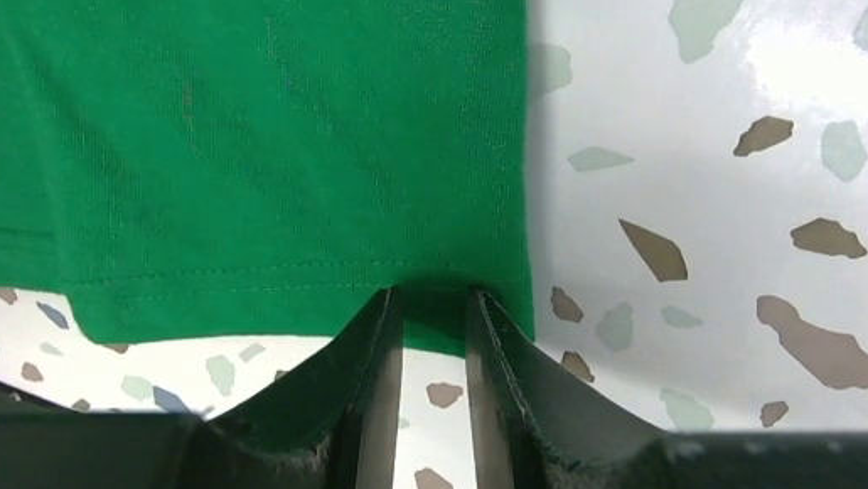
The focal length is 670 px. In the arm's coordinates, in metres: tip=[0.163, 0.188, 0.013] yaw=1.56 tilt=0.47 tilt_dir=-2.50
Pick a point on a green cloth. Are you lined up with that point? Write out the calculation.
Green cloth: pixel (206, 51)
Spot straight below the gripper: (434, 297)
Error right in the picture ~ -0.048 m
Error up in the picture ~ 0.052 m
Picture right, in the arm's axes = (cos(yaw), sin(yaw)) = (cos(1.56), sin(1.56)) = (0.011, 1.000)
Picture up, in the arm's axes = (-sin(yaw), cos(yaw)) = (-1.000, 0.011)
Move = error right * picture right + error up * picture up = -0.048 * (0.011, 1.000) + 0.052 * (-1.000, 0.011) = (-0.053, -0.047) m
Target = tip + move = (0.163, 0.188) + (-0.053, -0.047) = (0.110, 0.141) m
Length of the move = sqrt((-0.053)**2 + (-0.047)**2) = 0.071 m
Lined up (within 0.02 m)? 0.071 >= 0.02, so no
